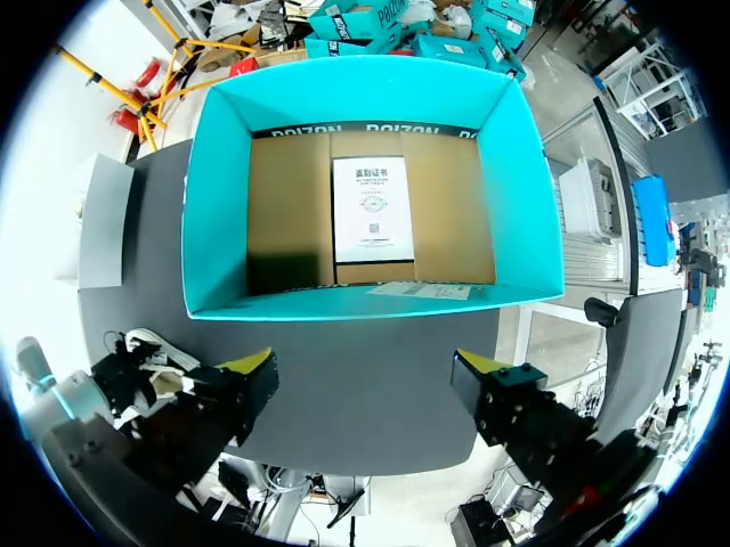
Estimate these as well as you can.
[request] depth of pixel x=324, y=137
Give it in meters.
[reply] 0.342 m
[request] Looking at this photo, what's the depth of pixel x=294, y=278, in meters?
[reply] 0.343 m
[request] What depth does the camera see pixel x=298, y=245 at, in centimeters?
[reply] 34.3 cm
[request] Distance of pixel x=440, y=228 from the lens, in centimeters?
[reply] 34.4 cm
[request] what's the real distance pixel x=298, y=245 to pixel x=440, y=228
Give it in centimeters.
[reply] 21.3 cm
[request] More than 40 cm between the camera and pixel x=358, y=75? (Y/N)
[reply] N
